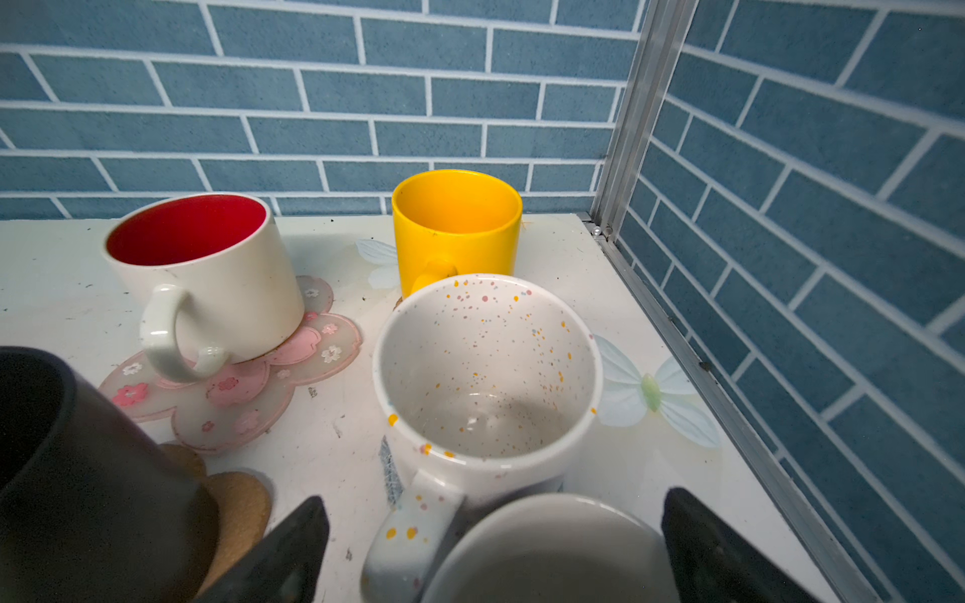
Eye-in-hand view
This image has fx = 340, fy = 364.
<question>After a 8.2in push forward along its pointing axis, is the end effector still shy of the pink flower coaster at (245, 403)? Answer yes or no.</question>
<answer>No.</answer>
<question>What distance lies between the red-lined cup and the tips of the gripper? I need it in inches.</question>
<answer>7.8in.</answer>
<question>Before grasping the pink flower coaster, does the gripper need to go left? Answer yes or no.</question>
<answer>Yes.</answer>
